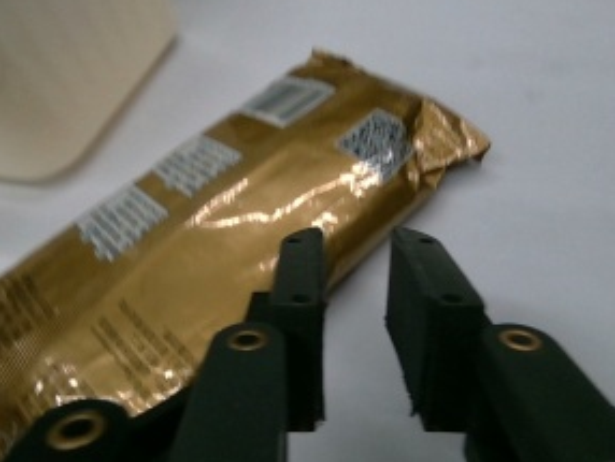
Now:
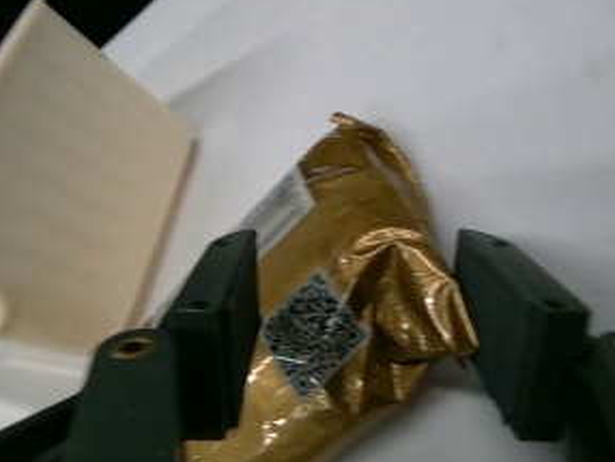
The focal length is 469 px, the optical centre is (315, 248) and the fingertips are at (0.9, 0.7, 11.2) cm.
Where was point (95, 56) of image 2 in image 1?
out of view
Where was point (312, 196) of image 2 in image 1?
[332, 86]
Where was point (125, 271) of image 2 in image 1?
[96, 110]
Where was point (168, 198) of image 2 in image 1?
[145, 69]
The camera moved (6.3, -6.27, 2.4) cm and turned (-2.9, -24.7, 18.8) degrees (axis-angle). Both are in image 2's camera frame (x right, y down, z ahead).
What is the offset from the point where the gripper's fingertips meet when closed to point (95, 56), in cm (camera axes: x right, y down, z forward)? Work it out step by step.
Same point in image 1: out of view, so can't triangulate
Depth by eye ≈ 20.0 cm
Right of the camera = (x - centre x) · depth / focal length = (95 - 315) · 20.0 / 469 = -9.4 cm
Down from the camera = (y - centre y) · depth / focal length = (56 - 248) · 20.0 / 469 = -8.2 cm
Offset = (right, down, depth) - fingertips = (-9.4, -8.2, 20.0) - (0.9, 0.7, 11.2) = (-10.3, -8.9, 8.8) cm
If I closed now, would that point be between the fingertips? no
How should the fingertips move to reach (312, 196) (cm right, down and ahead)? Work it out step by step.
Same point in image 1: (332, 86)
Lens distortion: small
Corrected for the turn = (332, 86) rotated by (2.9, 24.7, -18.8) degrees = (483, 11)
Parallax in y = 11 - 196 = -185 px
Pixels from centre = 11 - 248 = -237 px
Depth = (focal length · move down - pixels from centre · move ahead) / parallax = (469 · (-6.27) - (-237) · 2.4) / (-185) = (-2940.63 - (-568.8)) / (-185) = -2371.83 / (-185) = 12.8 cm
Right of the camera = (x - centre x) · depth / focal length = (312 - 315) · 12.8 / 469 = -0.1 cm
Down from the camera = (y - centre y) · depth / focal length = (196 - 248) · 12.8 / 469 = -1.4 cm
Offset = (right, down, depth) - fingertips = (-0.1, -1.4, 12.8) - (0.9, 0.7, 11.2) = (-1.0, -2.1, 1.6) cm
If I closed now, would that point be between the fingertips? no
